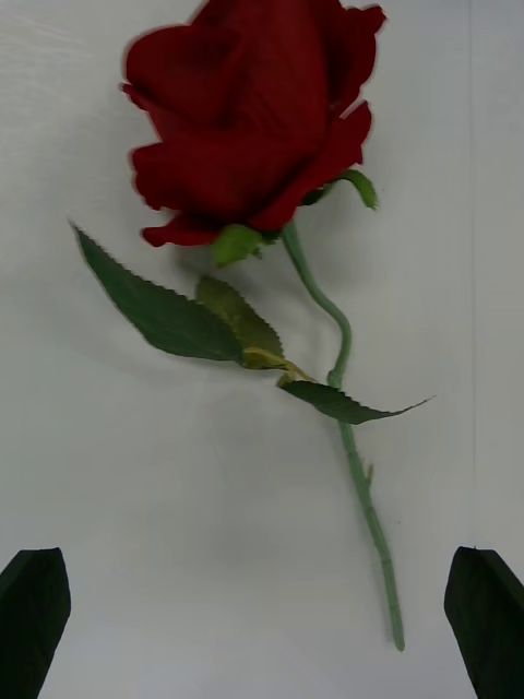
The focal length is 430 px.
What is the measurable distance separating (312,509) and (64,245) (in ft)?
0.546

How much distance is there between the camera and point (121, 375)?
0.599ft

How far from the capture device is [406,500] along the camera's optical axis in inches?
8.86

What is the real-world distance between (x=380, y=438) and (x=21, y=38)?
22.3cm

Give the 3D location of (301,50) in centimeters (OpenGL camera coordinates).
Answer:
(1.0, 7.3, -10.4)

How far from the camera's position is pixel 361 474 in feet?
0.704

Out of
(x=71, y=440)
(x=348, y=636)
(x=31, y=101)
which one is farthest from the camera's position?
(x=348, y=636)

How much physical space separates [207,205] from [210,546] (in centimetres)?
16.0

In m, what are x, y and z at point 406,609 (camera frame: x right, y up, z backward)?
(0.083, -0.148, -0.240)

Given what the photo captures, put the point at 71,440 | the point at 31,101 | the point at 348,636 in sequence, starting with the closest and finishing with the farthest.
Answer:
1. the point at 31,101
2. the point at 71,440
3. the point at 348,636

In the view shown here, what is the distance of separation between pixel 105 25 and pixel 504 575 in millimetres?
210

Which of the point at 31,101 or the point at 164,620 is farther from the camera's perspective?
the point at 164,620

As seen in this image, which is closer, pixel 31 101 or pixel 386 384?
pixel 31 101

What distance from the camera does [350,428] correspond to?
0.208 m

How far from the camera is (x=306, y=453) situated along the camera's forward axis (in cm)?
20.8

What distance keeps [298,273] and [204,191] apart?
2.80 inches

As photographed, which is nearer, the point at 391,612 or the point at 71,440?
the point at 71,440

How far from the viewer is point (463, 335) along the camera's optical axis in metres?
0.213

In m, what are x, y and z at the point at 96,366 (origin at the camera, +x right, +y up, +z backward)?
(-0.069, -0.007, -0.180)

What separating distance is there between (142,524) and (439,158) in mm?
216

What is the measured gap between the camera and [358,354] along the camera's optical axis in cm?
20.3

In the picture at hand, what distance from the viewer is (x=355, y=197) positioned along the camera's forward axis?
188 millimetres

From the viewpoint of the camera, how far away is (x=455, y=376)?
217 millimetres
